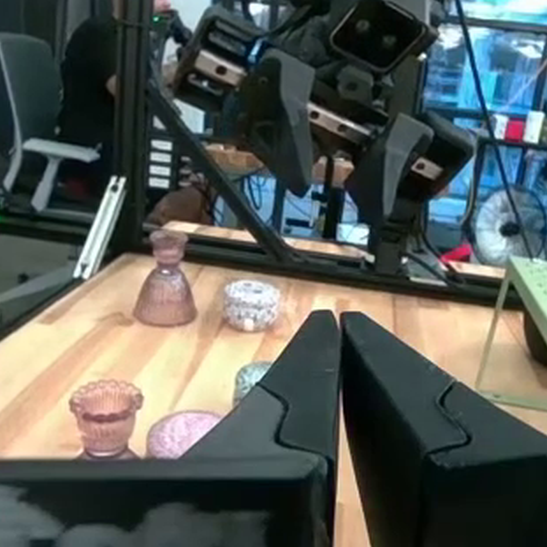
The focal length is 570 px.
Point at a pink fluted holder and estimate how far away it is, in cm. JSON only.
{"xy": [108, 400], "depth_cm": 31.5}
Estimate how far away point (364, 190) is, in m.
0.331
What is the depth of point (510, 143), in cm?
361.3
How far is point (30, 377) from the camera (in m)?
0.476
